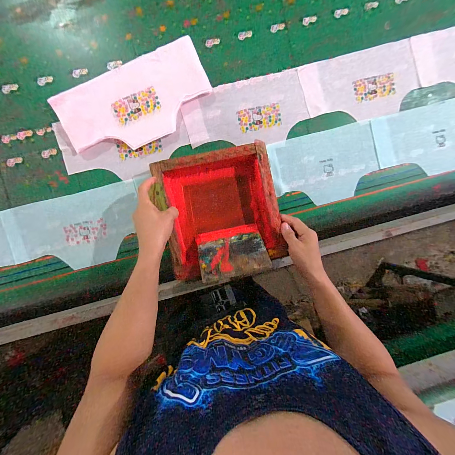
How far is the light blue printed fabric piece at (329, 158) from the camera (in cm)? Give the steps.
Edges: (273, 179), (376, 153)
Real size ≈ 25.3 cm
Apparent size = √((376 − 273)² + (179 − 153)²) = 106 px
Focal length ≈ 220 px
Depth = focal length × real size / apparent size = 220 × 25.3 / 106 = 52.5 cm
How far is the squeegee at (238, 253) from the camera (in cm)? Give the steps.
Edges: (199, 263), (266, 249)
Real size ≈ 15.1 cm
Apparent size = √((266 − 199)² + (263 − 249)²) = 68 px
Depth = focal length × real size / apparent size = 220 × 15.1 / 68 = 48.9 cm
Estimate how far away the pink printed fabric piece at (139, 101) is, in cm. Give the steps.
Edges: (67, 136), (205, 71)
Real size ≈ 33.8 cm
Apparent size = √((205 − 67)² + (136 − 71)²) = 153 px
Depth = focal length × real size / apparent size = 220 × 33.8 / 153 = 48.6 cm
